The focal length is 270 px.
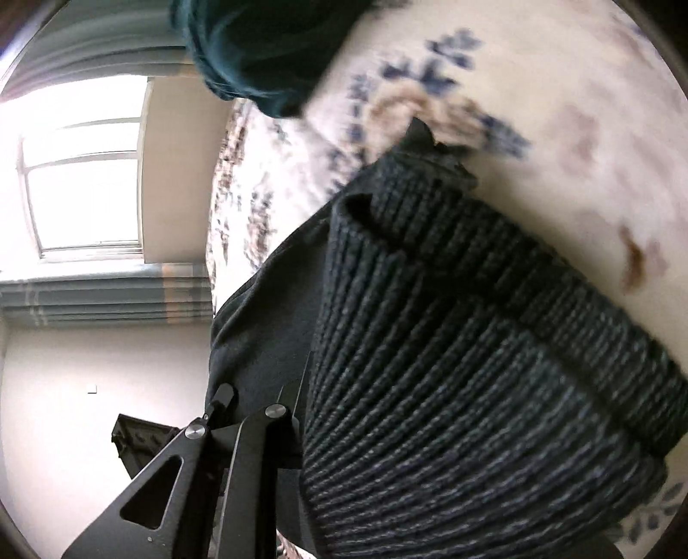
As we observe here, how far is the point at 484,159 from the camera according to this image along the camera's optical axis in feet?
0.510

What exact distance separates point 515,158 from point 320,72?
1.180 feet

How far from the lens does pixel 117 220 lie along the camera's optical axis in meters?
1.420

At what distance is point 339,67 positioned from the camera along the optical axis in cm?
29.4

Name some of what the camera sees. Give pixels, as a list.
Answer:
- window [81, 171]

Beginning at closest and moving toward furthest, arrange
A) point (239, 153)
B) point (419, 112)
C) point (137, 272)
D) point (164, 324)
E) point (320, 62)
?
1. point (419, 112)
2. point (320, 62)
3. point (239, 153)
4. point (137, 272)
5. point (164, 324)

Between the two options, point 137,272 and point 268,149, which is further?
point 137,272

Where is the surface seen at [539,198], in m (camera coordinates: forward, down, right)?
(0.125, -0.057, 0.127)

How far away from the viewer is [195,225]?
1579mm

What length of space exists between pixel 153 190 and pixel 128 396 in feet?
5.098

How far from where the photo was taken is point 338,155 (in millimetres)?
307

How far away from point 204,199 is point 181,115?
0.589 meters

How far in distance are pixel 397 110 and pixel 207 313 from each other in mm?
2219

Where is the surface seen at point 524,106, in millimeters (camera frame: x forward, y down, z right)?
(117, -129, 130)

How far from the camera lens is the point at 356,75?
0.863 ft

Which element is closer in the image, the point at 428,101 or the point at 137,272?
the point at 428,101

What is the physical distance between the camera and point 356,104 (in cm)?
26.9

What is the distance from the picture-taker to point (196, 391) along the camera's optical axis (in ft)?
5.897
